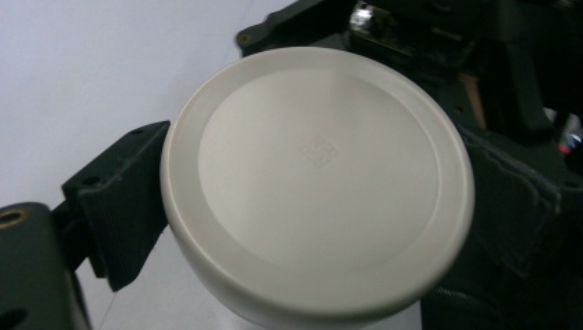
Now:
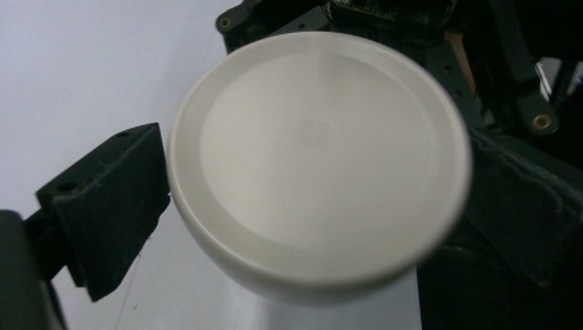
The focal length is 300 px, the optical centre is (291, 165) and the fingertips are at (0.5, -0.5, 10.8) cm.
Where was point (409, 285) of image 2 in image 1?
[411, 324]
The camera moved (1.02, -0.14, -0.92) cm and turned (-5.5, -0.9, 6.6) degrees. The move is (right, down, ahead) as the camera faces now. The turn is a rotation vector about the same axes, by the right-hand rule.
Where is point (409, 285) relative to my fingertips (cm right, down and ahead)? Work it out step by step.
Match in image 1: (411, 324)
Lens distortion: too large to triangulate
Estimated depth ≈ 21.4 cm
Right of the camera ≈ 8.5 cm
Down from the camera ≈ 8.7 cm
From the fingertips = (right, down, depth) - fingertips = (8.5, 8.7, 21.4) - (0.5, -0.5, 10.8) = (8.0, 9.2, 10.6) cm
Between the fingers? no
